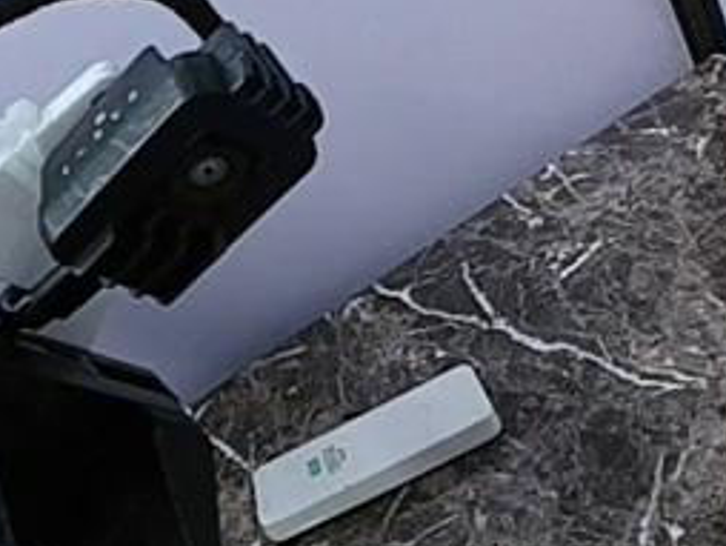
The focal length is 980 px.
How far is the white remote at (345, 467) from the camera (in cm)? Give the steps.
True span ≈ 13.7 cm
Endpoints: (258, 512), (487, 396)
Span in pixels = √((487 − 258)² + (512 − 396)²) = 257 px
Distance = focal length × true span ÷ span in pixels = 980 × 13.7 ÷ 257 = 52.2 cm
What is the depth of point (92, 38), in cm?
61.4
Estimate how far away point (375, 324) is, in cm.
64.5
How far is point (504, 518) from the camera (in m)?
0.45
